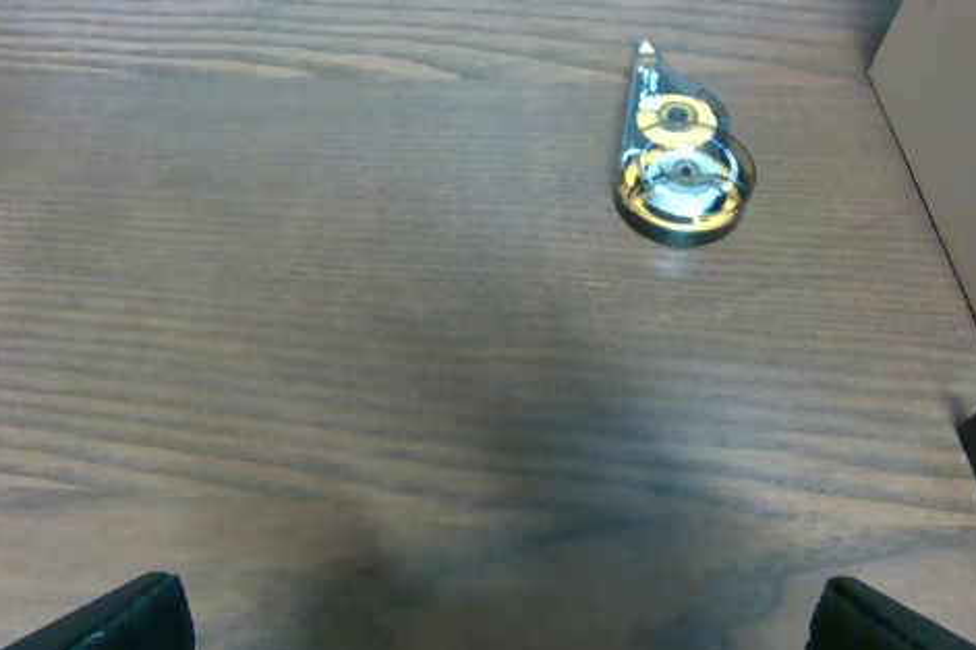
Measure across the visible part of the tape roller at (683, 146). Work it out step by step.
Real span: about 4.4 cm
Edges: (623, 137), (748, 156)
Span in pixels = sqrt((748 - 623)^2 + (156 - 137)^2) = 126 px
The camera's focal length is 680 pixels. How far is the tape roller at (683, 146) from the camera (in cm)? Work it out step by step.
Depth = focal length * real span / span in pixels = 680 * 4.4 / 126 = 23.7 cm
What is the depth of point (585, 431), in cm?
19.7
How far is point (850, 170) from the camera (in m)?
0.25
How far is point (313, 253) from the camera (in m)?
0.23
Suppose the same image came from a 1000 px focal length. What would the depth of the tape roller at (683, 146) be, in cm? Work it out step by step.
Depth = focal length * real span / span in pixels = 1000 * 4.4 / 126 = 34.9 cm
